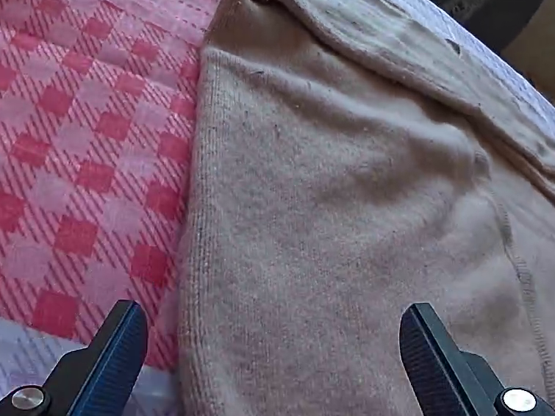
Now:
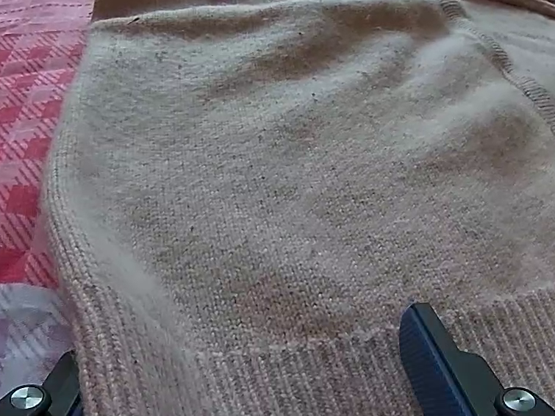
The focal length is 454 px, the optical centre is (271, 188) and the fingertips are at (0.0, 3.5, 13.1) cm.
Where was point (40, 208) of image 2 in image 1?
[168, 279]
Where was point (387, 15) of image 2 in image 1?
[444, 160]
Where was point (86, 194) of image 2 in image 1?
[228, 293]
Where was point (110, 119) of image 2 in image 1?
[241, 202]
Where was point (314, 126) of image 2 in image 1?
[391, 264]
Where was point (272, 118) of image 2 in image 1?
[365, 247]
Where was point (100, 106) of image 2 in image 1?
[233, 183]
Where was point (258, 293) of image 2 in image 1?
[353, 415]
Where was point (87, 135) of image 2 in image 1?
[225, 222]
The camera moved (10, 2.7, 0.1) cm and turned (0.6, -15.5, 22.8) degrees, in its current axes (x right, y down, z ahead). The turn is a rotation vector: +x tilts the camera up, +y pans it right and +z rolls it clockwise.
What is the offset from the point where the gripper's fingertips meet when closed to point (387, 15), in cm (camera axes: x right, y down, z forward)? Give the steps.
Match in image 1: (444, 160)
Lens distortion: large, but it mostly cancels out here
Without the rotation = (444, 160) rotated by (-0.6, 15.5, -22.8) degrees = (572, 60)
Disparity in x = 572 - 387 = 185 px
Pixels from centre = 572 - 271 = 301 px
Depth = (focal length × move right - pixels from centre × move ahead) / disparity = (454 × 10 - 301 × 0.1) / 185 = (4540 - 30.1) / 185 = 4509.9 / 185 = 24.4 cm
Right of the camera ≈ 6.7 cm
Down from the camera ≈ -10.1 cm
From the fingertips = (right, down, depth) - fingertips = (6.7, -10.1, 24.4) - (0.0, 3.5, 13.1) = (6.7, -13.6, 11.3) cm
If I closed now, would that point be between the fingertips? no
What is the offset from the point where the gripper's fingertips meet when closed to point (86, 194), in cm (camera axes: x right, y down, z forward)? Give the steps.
Match in image 1: (228, 293)
Lens distortion: small
Without the rotation = (228, 293) rotated by (-0.6, 15.5, -22.8) degrees = (395, 284)
Disparity in x = 395 - 86 = 309 px
Pixels from centre = 395 - 271 = 124 px
Depth = (focal length × move right - pixels from centre × move ahead) / disparity = (454 × 10 - 124 × 0.1) / 309 = (4540 - 12.4) / 309 = 4527.6 / 309 = 14.7 cm
Right of the camera ≈ -6.4 cm
Down from the camera ≈ 0.2 cm
From the fingertips = (right, down, depth) - fingertips = (-6.4, 0.2, 14.7) - (0.0, 3.5, 13.1) = (-6.4, -3.3, 1.6) cm
If I closed now, would that point be between the fingertips? no
